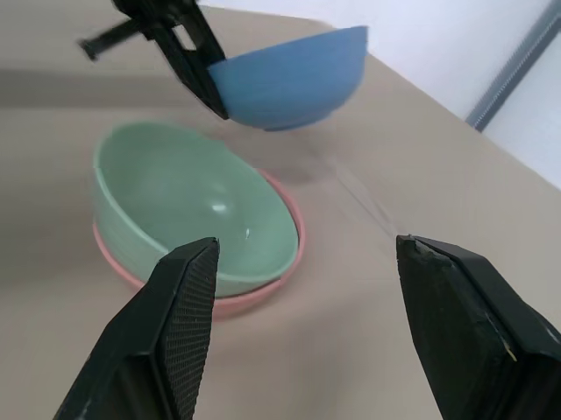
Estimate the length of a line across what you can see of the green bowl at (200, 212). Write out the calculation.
Physical size ≈ 14.1 cm
Opposite edges: (94, 190), (296, 232)
Apparent size = sqrt((296 - 94)^2 + (232 - 190)^2) = 206 px
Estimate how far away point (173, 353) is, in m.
0.063
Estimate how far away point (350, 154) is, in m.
0.465
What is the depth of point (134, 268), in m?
0.196
